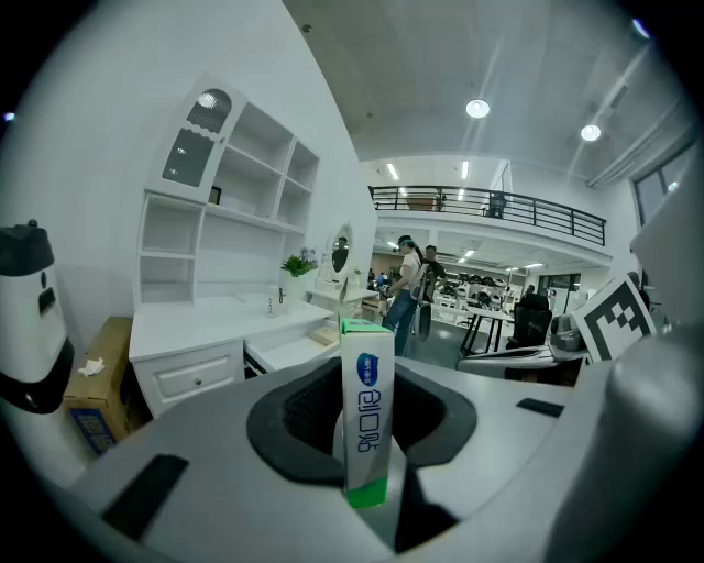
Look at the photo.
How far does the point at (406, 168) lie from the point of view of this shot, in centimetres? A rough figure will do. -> 436 centimetres
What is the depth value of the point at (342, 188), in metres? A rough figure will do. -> 1.84 metres
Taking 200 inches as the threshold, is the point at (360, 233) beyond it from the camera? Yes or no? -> no
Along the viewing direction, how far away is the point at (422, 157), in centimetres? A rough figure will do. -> 396 centimetres
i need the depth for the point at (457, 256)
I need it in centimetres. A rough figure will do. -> 415 centimetres
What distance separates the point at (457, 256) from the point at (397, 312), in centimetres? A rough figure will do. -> 343 centimetres
